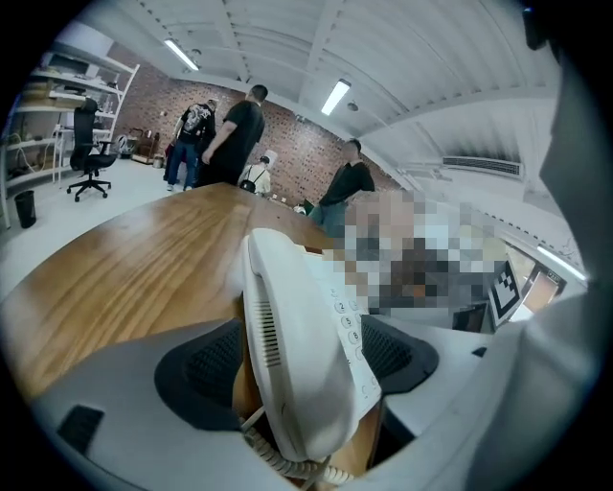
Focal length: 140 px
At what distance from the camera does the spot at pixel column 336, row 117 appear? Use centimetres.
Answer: 261cm.
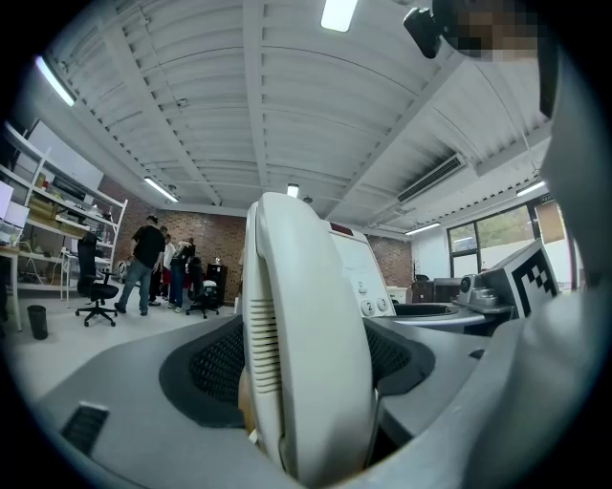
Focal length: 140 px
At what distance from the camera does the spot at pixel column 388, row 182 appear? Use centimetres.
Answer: 235cm.
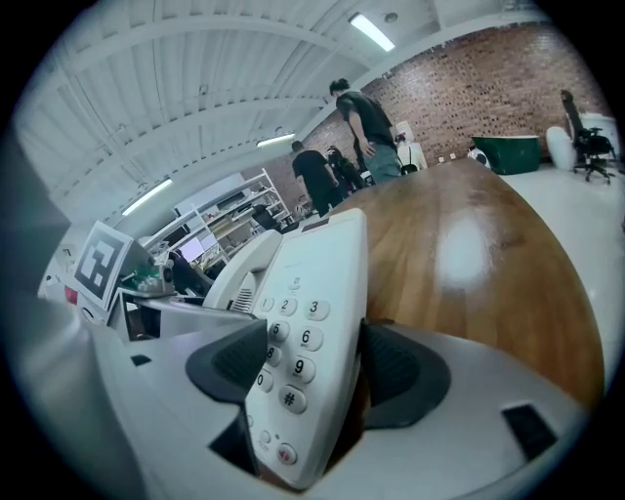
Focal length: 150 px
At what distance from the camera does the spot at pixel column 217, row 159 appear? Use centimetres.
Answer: 291cm.
